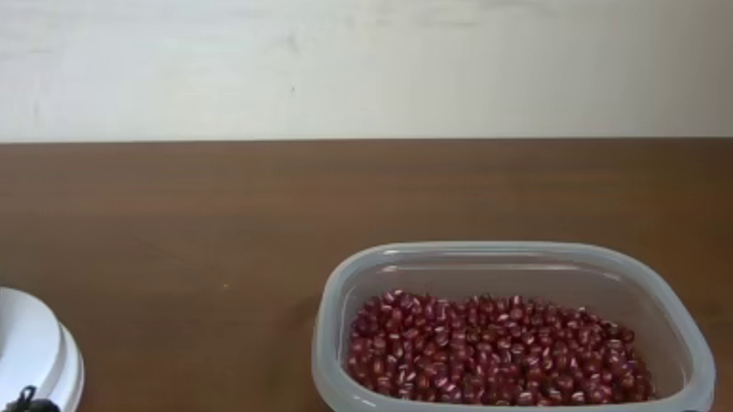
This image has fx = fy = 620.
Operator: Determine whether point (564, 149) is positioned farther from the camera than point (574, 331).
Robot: yes
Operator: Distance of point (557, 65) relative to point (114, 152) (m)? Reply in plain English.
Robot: About 0.44 m apart.
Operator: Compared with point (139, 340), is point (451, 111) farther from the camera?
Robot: yes
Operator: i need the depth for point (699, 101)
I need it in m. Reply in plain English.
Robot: Point (699, 101) sits about 0.60 m away.
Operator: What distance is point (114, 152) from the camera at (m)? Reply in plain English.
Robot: About 0.61 m from the camera.
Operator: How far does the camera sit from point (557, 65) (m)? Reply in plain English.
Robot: Roughly 0.59 m.
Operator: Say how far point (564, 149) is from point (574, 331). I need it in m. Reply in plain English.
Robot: Close to 0.34 m.
